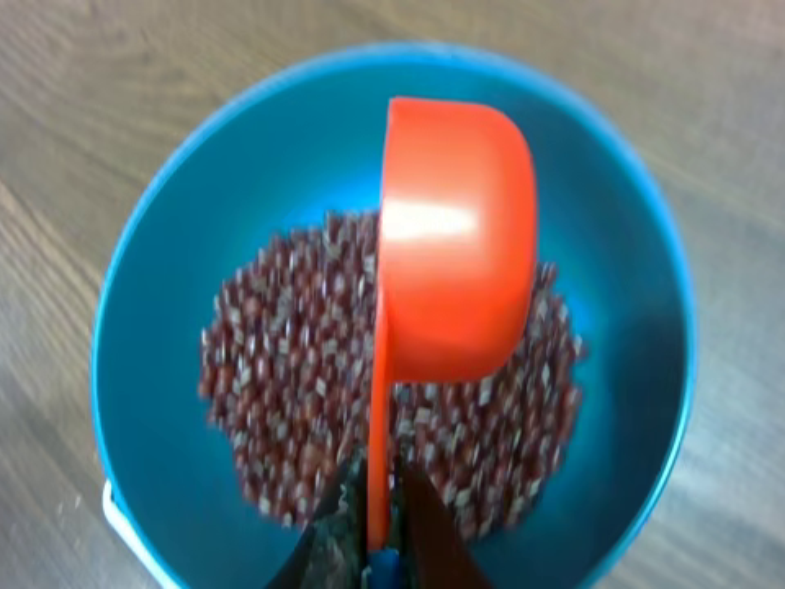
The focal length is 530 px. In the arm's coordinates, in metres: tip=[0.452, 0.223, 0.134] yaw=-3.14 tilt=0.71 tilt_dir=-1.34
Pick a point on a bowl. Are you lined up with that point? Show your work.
Bowl: at (277, 162)
Where the gripper would land if it went straight down: (444, 463)
Error right in the picture ≈ -0.058 m
Error up in the picture ≈ 0.104 m
Picture right, in the arm's axes = (cos(yaw), sin(yaw)) = (cos(-3.14), sin(-3.14)) = (-1.000, -0.002)
Picture up, in the arm's axes = (-sin(yaw), cos(yaw)) = (0.002, -1.000)
Move = error right * picture right + error up * picture up = -0.058 * (-1.000, -0.002) + 0.104 * (0.002, -1.000) = (0.058, -0.104) m
New position = tip + move = (0.452, 0.223) + (0.058, -0.104) = (0.510, 0.119) m
Distance to move = sqrt(0.058^2 + (-0.104)^2) = 0.119 m
Lined up (within 0.02 m)? 0.119 >= 0.02, so no
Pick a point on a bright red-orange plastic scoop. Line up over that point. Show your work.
Bright red-orange plastic scoop: at (458, 190)
Where the gripper would land if it went straight down: (444, 463)
Error right in the picture ≈ 0.014 m
Error up in the picture ≈ 0.051 m
Picture right, in the arm's axes = (cos(yaw), sin(yaw)) = (cos(-3.14), sin(-3.14)) = (-1.000, -0.002)
Picture up, in the arm's axes = (-sin(yaw), cos(yaw)) = (0.002, -1.000)
Move = error right * picture right + error up * picture up = 0.014 * (-1.000, -0.002) + 0.051 * (0.002, -1.000) = (-0.014, -0.051) m
New position = tip + move = (0.452, 0.223) + (-0.014, -0.051) = (0.438, 0.172) m
Distance to move = sqrt((-0.014)^2 + (-0.051)^2) = 0.053 m
Lined up before the move (within 0.02 m)? 0.053 >= 0.02, so no
